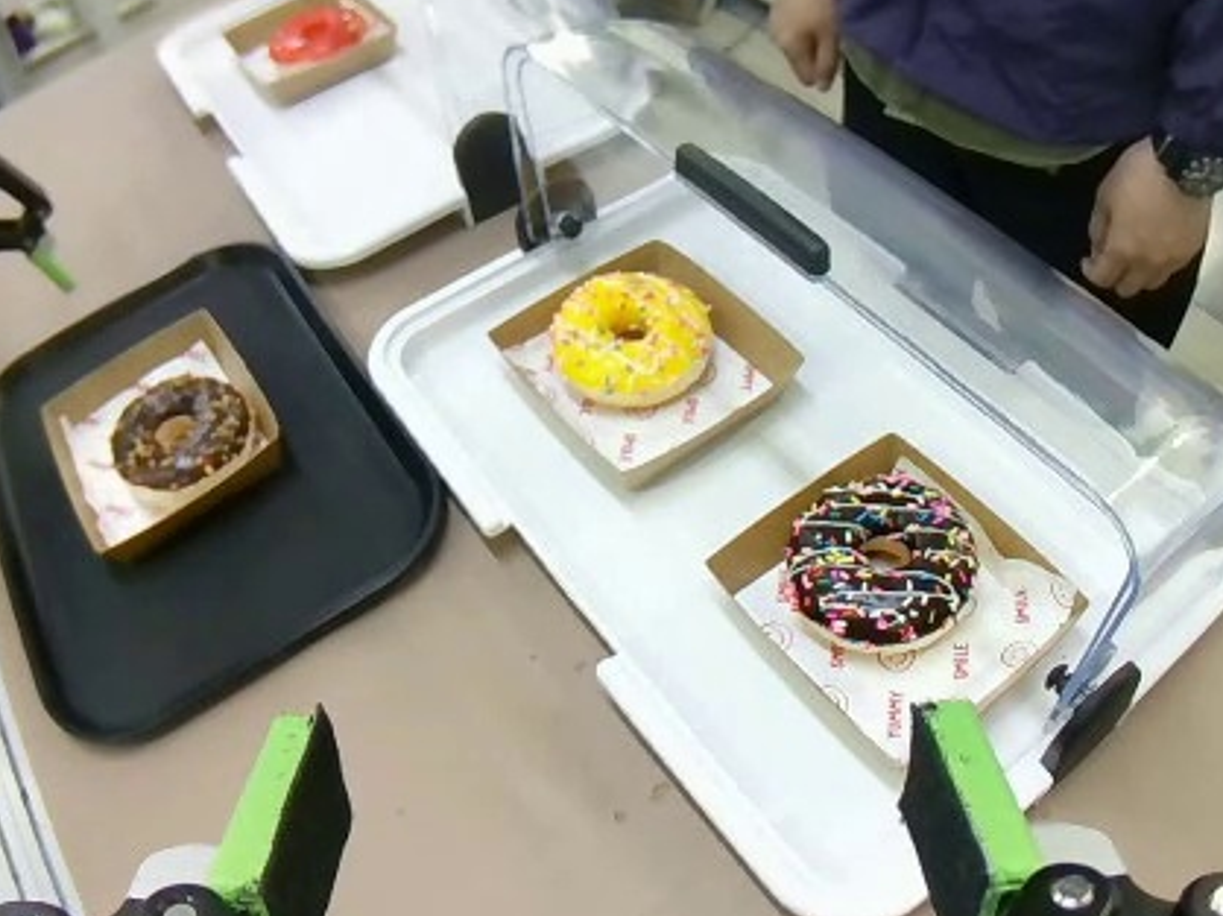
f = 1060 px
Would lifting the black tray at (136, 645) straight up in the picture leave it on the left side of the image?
Yes
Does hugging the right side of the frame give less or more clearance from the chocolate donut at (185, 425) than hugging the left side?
More
